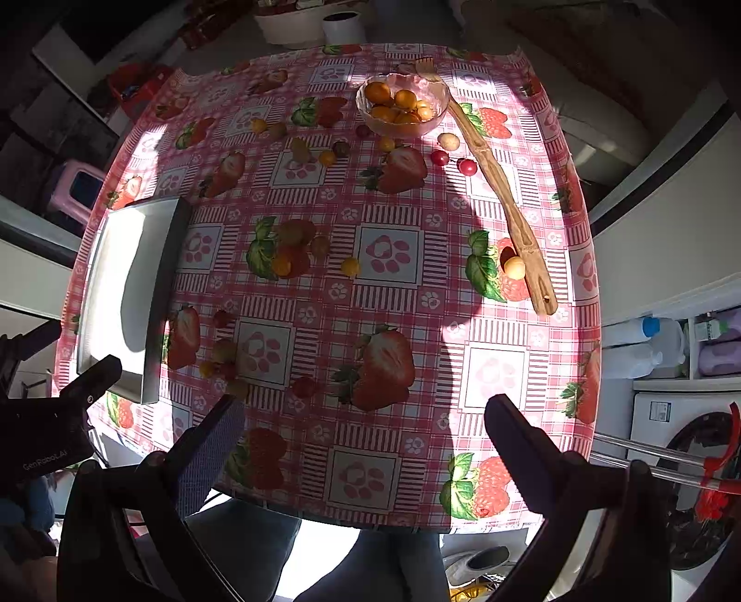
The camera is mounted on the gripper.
Operator: Could a parallel gripper set to 10 centimeters close around the red fruit at (387, 354)? Yes or no?
Robot: Yes
Operator: i need the depth for the long wooden utensil
Measure in centimetres.
Robot: 28.1 centimeters
Operator: distance from the long wooden utensil at (523, 239) to the yellow fruit at (405, 99) in centimetres?
Robot: 24.8 centimeters
Operator: How far back from the lens is the yellow fruit at (405, 99) in centimetres?
Robot: 30.9 centimeters
